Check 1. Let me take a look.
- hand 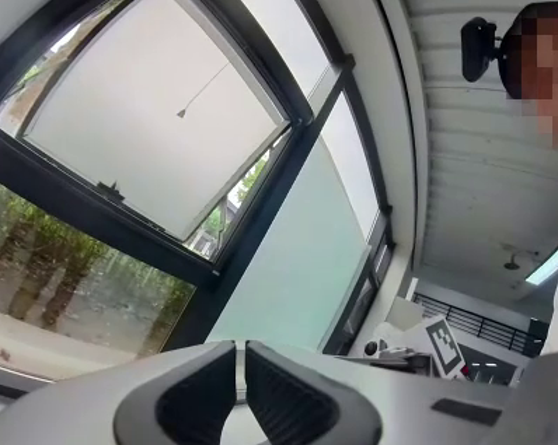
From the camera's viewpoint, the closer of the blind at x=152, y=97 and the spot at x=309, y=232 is the blind at x=152, y=97.
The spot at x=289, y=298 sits 1.31 m from the camera.
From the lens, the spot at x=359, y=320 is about 2.67 m away.
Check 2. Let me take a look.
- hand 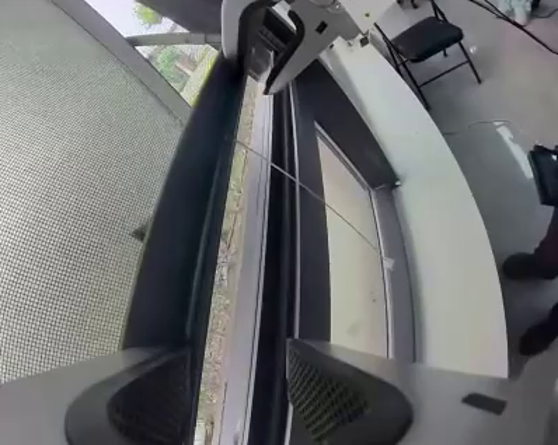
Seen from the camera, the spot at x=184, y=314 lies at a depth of 0.09 m.
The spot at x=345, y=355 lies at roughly 0.07 m from the camera.
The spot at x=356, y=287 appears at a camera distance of 0.74 m.
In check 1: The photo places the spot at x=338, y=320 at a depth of 1.98 m.
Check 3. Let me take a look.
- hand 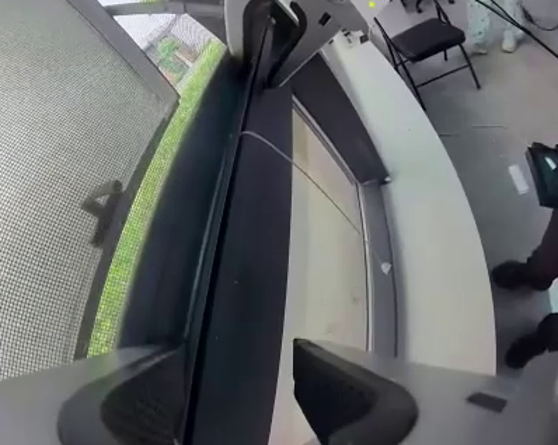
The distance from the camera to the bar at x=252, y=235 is 0.12 m.
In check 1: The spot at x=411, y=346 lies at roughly 0.19 m from the camera.
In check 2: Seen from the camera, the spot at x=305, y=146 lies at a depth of 0.28 m.
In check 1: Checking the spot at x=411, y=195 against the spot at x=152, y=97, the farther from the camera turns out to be the spot at x=411, y=195.
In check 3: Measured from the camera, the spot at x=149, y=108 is 0.44 m away.
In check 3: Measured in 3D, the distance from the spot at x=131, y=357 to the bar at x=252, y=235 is 0.09 m.
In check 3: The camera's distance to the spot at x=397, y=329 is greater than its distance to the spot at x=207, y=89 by 0.46 m.
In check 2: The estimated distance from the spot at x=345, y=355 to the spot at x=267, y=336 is 0.10 m.
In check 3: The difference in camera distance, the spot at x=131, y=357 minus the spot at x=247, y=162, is -0.08 m.
